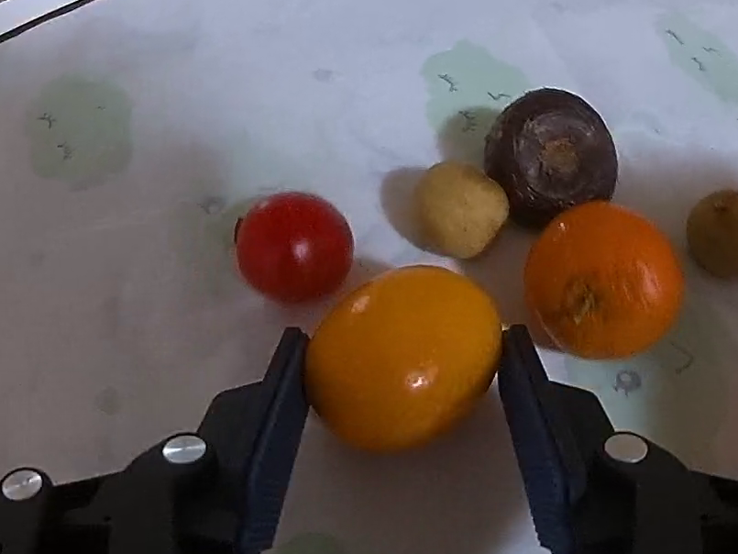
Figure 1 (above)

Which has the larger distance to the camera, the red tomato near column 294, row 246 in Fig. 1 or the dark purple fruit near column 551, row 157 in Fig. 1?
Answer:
dark purple fruit
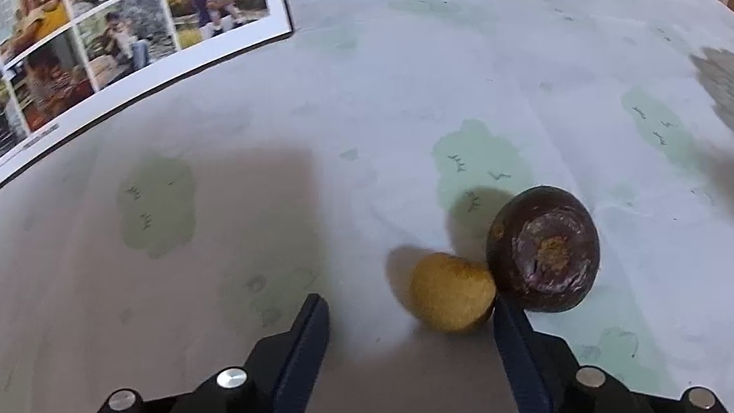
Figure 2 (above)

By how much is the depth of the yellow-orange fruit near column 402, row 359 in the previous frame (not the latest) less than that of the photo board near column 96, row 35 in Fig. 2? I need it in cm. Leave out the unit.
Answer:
8
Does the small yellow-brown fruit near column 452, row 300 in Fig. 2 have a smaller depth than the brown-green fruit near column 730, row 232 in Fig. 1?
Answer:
Yep
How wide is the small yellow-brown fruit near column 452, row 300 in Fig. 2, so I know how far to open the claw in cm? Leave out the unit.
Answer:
3
